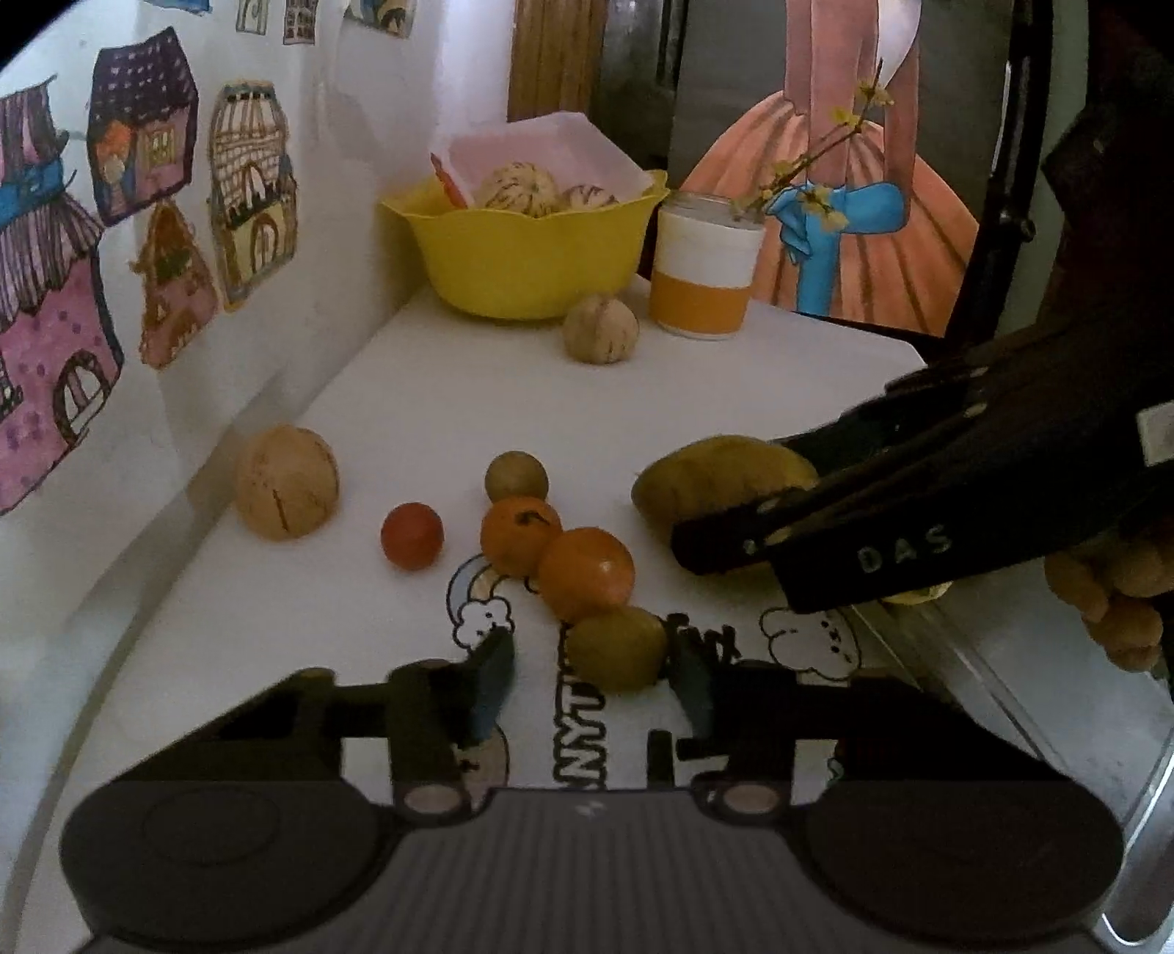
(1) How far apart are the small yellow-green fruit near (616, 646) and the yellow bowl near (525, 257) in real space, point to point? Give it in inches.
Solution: 10.4 in
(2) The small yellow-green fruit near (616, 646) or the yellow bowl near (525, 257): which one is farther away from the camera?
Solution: The yellow bowl
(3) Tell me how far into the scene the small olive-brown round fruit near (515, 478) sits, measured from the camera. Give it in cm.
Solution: 20.5 cm
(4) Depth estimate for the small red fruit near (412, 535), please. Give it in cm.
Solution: 18.5 cm
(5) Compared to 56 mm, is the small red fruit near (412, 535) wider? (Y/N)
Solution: N
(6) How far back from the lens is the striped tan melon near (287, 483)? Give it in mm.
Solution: 181 mm
